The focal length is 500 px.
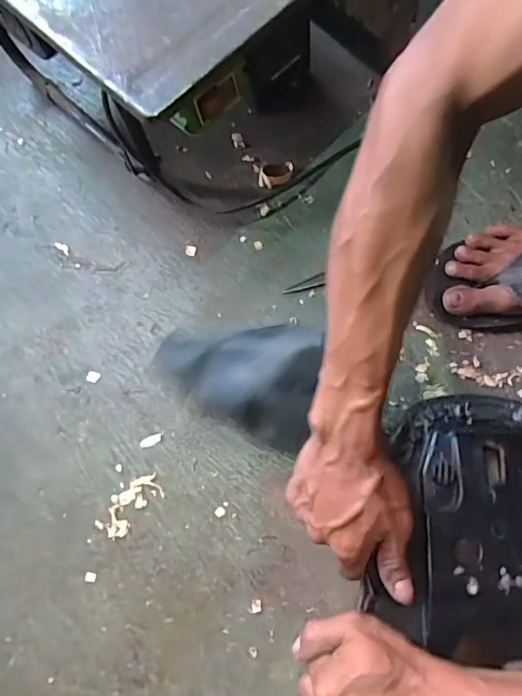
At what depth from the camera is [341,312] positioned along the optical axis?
1.137ft

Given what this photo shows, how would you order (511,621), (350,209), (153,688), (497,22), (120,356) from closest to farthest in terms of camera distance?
(497,22) → (350,209) → (511,621) → (153,688) → (120,356)

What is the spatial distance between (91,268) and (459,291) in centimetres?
42.8

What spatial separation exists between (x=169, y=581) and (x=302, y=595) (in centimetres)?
13.3

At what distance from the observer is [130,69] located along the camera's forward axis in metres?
0.385

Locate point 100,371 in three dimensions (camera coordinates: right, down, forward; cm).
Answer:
(-17.7, 2.4, 58.1)

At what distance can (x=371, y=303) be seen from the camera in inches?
13.12

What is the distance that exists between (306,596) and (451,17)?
494 millimetres

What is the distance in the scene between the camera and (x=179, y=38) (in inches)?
15.36

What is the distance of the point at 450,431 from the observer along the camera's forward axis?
1.555 ft

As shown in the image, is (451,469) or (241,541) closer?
(451,469)

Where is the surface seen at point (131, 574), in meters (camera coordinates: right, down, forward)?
(-0.127, 0.226, 0.525)

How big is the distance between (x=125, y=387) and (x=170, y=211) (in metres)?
0.222

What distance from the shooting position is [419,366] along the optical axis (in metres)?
0.551

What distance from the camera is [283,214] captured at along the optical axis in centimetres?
60.0

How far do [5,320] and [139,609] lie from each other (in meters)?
0.352

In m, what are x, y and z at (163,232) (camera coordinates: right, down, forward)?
(-0.115, -0.143, 0.616)

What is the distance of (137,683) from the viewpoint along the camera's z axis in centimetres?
50.1

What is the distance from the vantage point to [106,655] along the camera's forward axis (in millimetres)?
509

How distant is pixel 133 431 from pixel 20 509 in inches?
5.44

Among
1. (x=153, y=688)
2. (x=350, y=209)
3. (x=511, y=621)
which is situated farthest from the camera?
(x=153, y=688)

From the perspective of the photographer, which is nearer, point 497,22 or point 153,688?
point 497,22

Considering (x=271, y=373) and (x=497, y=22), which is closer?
(x=497, y=22)
